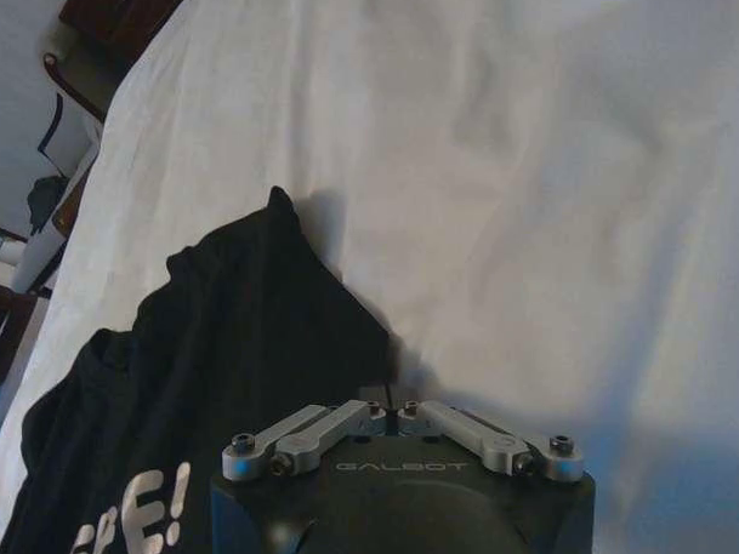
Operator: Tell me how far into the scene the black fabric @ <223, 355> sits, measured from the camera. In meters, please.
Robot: 0.34 m
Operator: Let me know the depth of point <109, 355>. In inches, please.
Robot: 19 in
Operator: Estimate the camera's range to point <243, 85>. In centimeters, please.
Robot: 56 cm
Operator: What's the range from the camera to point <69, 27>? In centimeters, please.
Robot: 248 cm
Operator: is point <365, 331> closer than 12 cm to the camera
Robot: No
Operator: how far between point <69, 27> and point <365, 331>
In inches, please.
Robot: 120 in
